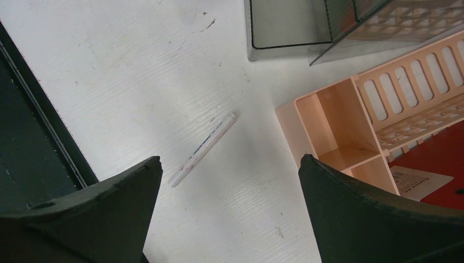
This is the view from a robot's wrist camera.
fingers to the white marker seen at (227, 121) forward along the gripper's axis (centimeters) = 12.8
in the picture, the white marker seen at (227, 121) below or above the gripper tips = above
